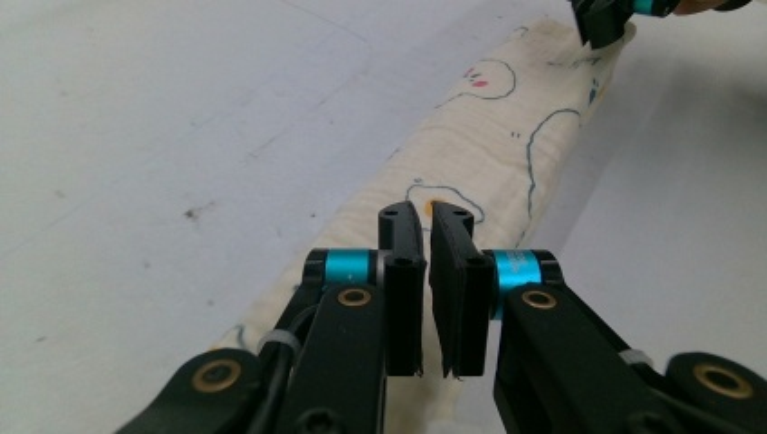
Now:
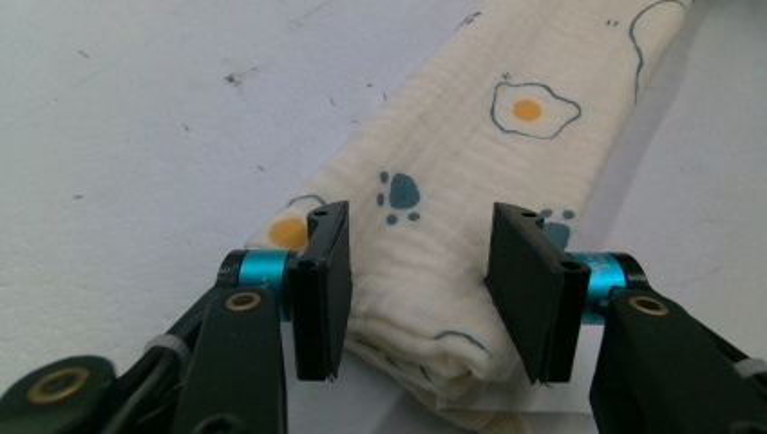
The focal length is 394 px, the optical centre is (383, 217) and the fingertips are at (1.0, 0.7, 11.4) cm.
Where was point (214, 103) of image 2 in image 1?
[173, 239]
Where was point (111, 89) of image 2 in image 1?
[81, 228]
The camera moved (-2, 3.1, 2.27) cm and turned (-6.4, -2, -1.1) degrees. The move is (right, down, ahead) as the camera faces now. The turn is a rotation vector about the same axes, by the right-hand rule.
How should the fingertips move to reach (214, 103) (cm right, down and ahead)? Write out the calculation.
Same point in image 1: (173, 239)
Lens distortion: small
Without the rotation = (173, 239) rotated by (6.4, 2, 1.1) degrees = (190, 191)
Disparity in y = 191 - 103 = 88 px
Pixels from centre = 191 - 217 = -26 px
Depth = (focal length * move down - pixels from centre * move ahead) / disparity = (394 * 3.1 - (-26) * 2.27) / 88 = (1221.4 - (-59.02)) / 88 = 1280.42 / 88 = 14.6 cm
Right of the camera = (x - centre x) * depth / focal length = (214 - 383) * 14.6 / 394 = -6.3 cm
Down from the camera = (y - centre y) * depth / focal length = (103 - 217) * 14.6 / 394 = -4.2 cm
From the fingertips = (right, down, depth) - fingertips = (-6.3, -4.2, 14.6) - (1.0, 0.7, 11.4) = (-7.3, -4.9, 3.2) cm
Would the fingertips close on that exact spot? no
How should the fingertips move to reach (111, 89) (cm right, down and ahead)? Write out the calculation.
Same point in image 1: (81, 228)
Lens distortion: small
Without the rotation = (81, 228) rotated by (6.4, 2, 1.1) degrees = (101, 179)
Disparity in y = 179 - 89 = 90 px
Pixels from centre = 179 - 217 = -38 px
Depth = (focal length * move down - pixels from centre * move ahead) / disparity = (394 * 3.1 - (-38) * 2.27) / 90 = (1221.4 - (-86.26)) / 90 = 1307.66 / 90 = 14.5 cm
Right of the camera = (x - centre x) * depth / focal length = (111 - 383) * 14.5 / 394 = -10.0 cm
Down from the camera = (y - centre y) * depth / focal length = (89 - 217) * 14.5 / 394 = -4.7 cm
From the fingertips = (right, down, depth) - fingertips = (-10.0, -4.7, 14.5) - (1.0, 0.7, 11.4) = (-11.0, -5.4, 3.1) cm
Would the fingertips close on that exact spot? no
